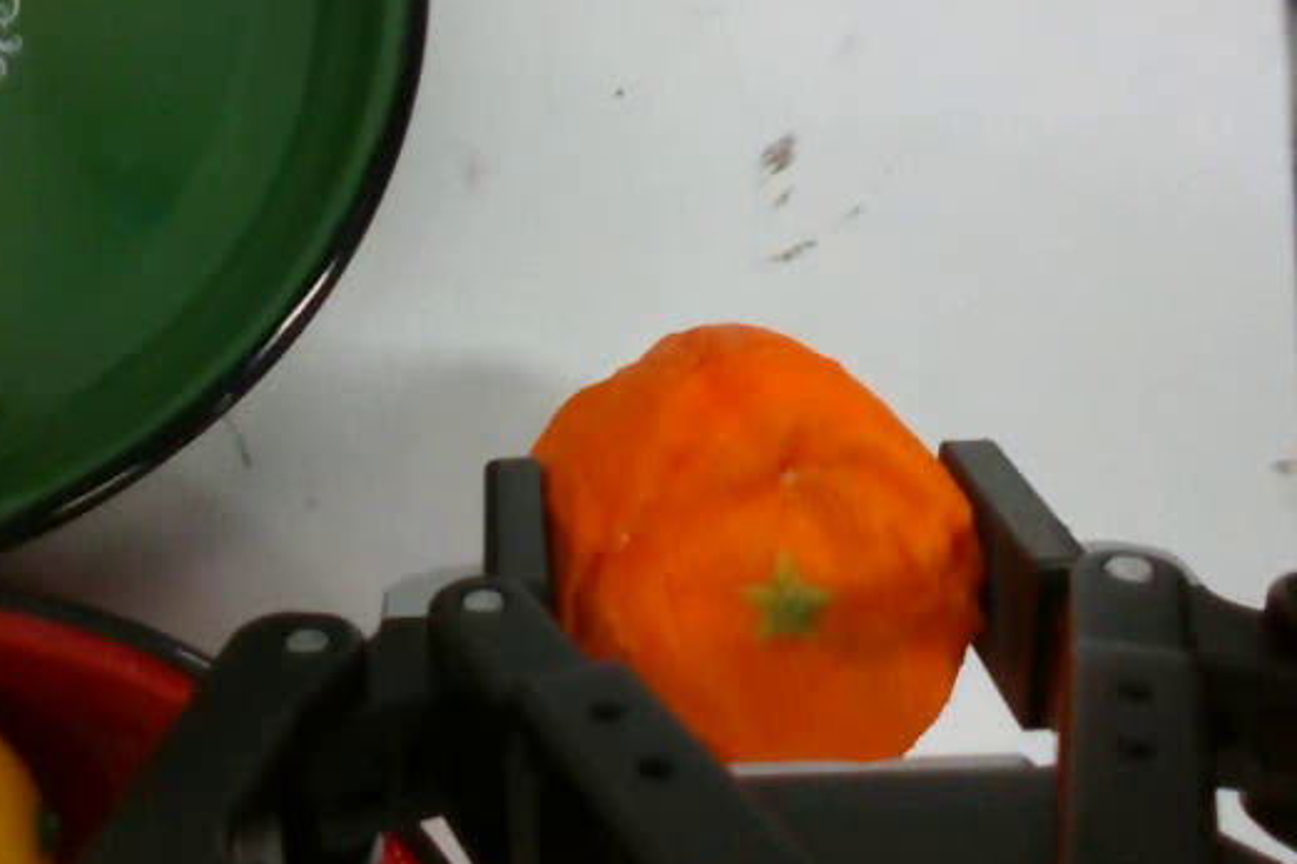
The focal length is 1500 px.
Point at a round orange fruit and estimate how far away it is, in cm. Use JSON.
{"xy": [763, 541], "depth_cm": 16.9}
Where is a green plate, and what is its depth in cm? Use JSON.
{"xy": [83, 16], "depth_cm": 29.7}
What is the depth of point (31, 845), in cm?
23.7
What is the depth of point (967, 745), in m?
0.283
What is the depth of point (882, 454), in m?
0.178
